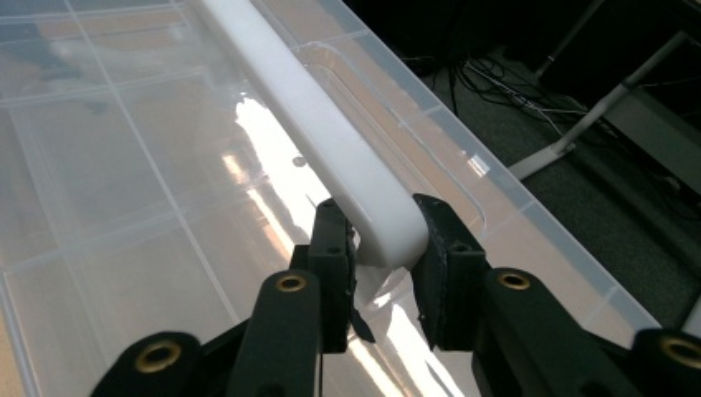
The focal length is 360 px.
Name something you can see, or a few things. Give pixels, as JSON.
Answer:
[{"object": "white handle", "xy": [319, 138]}]

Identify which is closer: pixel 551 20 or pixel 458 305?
pixel 458 305

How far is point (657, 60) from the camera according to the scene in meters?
1.122

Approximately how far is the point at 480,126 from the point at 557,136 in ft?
1.298

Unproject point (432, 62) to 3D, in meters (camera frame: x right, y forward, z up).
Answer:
(0.353, 1.516, 0.583)

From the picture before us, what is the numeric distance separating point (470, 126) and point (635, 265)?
0.799 meters

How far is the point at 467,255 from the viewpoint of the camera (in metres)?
0.076

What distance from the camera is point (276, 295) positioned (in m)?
0.067

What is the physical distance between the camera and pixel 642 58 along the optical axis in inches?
59.38

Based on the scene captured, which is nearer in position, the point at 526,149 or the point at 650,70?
the point at 650,70

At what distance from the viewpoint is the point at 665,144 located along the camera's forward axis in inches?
48.79

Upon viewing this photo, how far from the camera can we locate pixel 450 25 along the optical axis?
1369 mm

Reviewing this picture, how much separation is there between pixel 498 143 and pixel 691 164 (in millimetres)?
620

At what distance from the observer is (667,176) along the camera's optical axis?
1.593m

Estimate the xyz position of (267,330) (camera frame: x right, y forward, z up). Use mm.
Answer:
(-13, 58, -21)

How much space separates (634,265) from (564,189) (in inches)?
14.15

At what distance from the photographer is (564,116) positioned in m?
1.691

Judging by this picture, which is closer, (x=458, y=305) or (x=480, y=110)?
(x=458, y=305)
